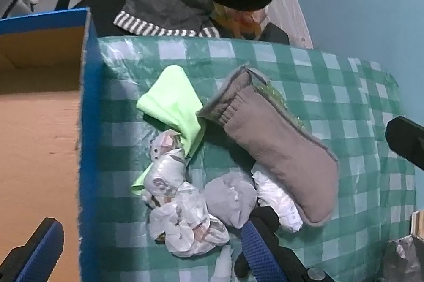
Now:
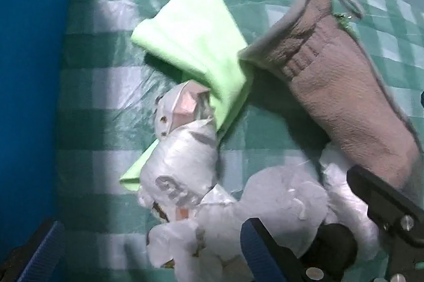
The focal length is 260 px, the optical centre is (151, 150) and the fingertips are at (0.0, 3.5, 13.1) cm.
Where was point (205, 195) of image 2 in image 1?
[179, 187]
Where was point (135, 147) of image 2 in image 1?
[138, 168]
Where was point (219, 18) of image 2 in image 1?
[186, 90]
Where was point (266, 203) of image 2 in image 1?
[216, 194]
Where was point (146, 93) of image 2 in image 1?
[144, 138]
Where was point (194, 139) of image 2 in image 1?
[172, 159]
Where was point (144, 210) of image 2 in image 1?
[146, 204]
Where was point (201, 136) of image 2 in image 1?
[176, 157]
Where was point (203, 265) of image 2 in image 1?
[181, 231]
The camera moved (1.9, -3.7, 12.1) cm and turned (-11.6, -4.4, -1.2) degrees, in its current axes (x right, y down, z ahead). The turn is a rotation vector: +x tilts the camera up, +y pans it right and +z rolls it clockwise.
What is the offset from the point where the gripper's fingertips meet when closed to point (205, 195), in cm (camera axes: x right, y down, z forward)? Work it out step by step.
In image 1: (179, 187)
Lens distortion: small
With the camera's turn undone = (179, 187) rotated by (11.6, 4.4, 1.2) degrees = (199, 135)
Shift in y = 135 - 195 = -60 px
Pixels from centre = 135 - 150 = -15 px
Depth = (focal length · move down - pixels from centre · move ahead) / shift = (260 · (-3.7) - (-15) · 12.1) / (-60) = (-962 - (-181.5)) / (-60) = -780.5 / (-60) = 13.0 cm
Right of the camera ≈ 2.8 cm
Down from the camera ≈ 2.4 cm
Offset = (right, down, depth) - fingertips = (2.8, 2.4, 13.0) - (0.0, 3.5, 13.1) = (2.8, -1.1, -0.1) cm
Would closing now pinch that exact spot? maybe
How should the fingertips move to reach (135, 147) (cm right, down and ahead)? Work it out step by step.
In image 1: (138, 168)
Lens distortion: small
With the camera's turn undone = (138, 168) rotated by (11.6, 4.4, 1.2) degrees = (158, 115)
Shift in y = 115 - 147 = -32 px
Pixels from centre = 115 - 150 = -35 px
Depth = (focal length · move down - pixels from centre · move ahead) / shift = (260 · (-3.7) - (-35) · 12.1) / (-32) = (-962 - (-423.5)) / (-32) = -538.5 / (-32) = 16.8 cm
Right of the camera = (x - centre x) · depth / focal length = (135 - 151) · 16.8 / 260 = -1.0 cm
Down from the camera = (y - centre y) · depth / focal length = (147 - 150) · 16.8 / 260 = -0.2 cm
Offset = (right, down, depth) - fingertips = (-1.0, -0.2, 16.8) - (0.0, 3.5, 13.1) = (-1.0, -3.7, 3.7) cm
Would closing now pinch that exact spot? no
